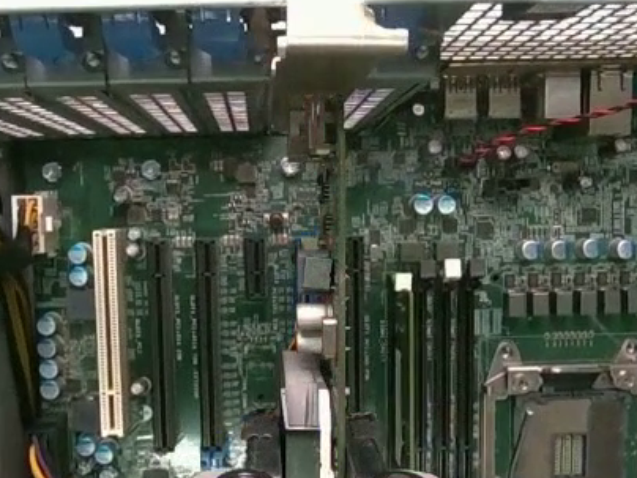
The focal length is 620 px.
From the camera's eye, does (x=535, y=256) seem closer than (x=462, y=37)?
No

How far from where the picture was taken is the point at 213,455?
0.857 feet

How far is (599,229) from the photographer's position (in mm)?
276

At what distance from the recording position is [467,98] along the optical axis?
251mm

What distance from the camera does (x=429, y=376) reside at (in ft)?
0.887

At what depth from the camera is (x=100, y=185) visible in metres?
0.256

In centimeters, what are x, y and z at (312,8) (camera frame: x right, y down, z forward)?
(-0.1, -4.1, 11.2)

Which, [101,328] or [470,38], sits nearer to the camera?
[470,38]

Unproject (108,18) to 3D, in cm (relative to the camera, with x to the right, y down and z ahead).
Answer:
(-4.7, -4.9, 13.5)

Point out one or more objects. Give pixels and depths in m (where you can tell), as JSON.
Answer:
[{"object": "CPU socket", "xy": [566, 434], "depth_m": 0.277}, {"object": "gpu", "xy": [305, 380]}]

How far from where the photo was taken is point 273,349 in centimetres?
26.5

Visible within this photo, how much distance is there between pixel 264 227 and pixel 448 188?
0.263ft

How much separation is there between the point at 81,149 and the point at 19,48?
0.120 m

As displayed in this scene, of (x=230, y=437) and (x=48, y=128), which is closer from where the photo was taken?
(x=48, y=128)

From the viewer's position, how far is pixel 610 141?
0.270 metres

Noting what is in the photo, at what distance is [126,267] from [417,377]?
0.132 metres

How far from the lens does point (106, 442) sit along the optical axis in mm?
257

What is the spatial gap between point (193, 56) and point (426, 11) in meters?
0.056
